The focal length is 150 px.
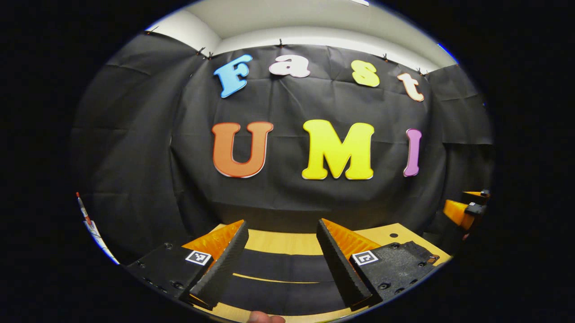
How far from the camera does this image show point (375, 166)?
56.5cm

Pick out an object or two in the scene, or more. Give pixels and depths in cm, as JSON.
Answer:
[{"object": "black cloth wall", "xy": [287, 198], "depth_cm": 59.9}, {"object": "light wooden table", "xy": [287, 244], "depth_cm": 52.6}]

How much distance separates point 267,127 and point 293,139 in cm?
12.8

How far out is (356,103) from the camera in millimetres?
558

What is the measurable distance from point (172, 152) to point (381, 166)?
1.087 m

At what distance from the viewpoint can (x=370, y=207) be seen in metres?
0.587

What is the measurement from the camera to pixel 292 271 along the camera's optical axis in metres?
0.337

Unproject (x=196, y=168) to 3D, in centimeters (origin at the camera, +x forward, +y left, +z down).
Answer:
(62.4, 45.1, 2.7)

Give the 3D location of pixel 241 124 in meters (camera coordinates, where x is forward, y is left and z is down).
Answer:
(0.608, 0.200, -0.202)

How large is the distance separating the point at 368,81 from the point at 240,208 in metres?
0.982

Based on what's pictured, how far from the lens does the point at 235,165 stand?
0.609 metres

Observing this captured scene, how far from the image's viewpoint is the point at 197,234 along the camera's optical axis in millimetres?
653

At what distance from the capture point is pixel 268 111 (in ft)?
1.958

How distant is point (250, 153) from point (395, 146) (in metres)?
0.691

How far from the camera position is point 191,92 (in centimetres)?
61.2
